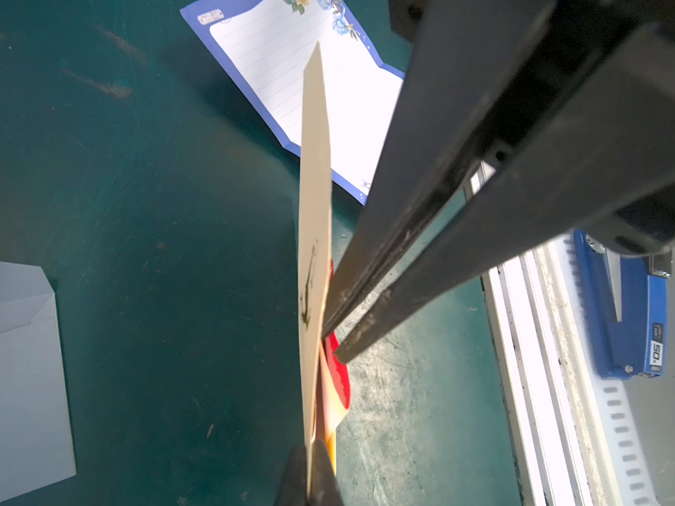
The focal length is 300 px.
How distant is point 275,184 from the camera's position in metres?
0.26

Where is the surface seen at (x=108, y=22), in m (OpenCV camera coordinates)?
(-0.198, -0.186, 0.254)

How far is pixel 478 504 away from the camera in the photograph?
23.2 cm

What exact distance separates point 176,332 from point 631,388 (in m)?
0.42

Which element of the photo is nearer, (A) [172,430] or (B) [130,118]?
(A) [172,430]

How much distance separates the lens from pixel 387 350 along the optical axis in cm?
24.6

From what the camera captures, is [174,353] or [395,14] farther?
[174,353]

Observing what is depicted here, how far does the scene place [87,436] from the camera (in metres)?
0.16

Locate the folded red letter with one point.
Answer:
(339, 379)

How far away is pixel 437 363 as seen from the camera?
0.26 m

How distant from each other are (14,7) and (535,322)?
0.52 meters

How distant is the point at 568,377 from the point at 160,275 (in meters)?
0.37

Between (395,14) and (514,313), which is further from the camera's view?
(514,313)

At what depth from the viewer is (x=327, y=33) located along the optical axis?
0.31m

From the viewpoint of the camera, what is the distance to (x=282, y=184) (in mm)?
260

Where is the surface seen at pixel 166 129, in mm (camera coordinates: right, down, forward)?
(-142, -94, 241)

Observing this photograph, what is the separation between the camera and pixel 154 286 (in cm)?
20.1

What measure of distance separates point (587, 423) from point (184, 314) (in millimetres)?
360
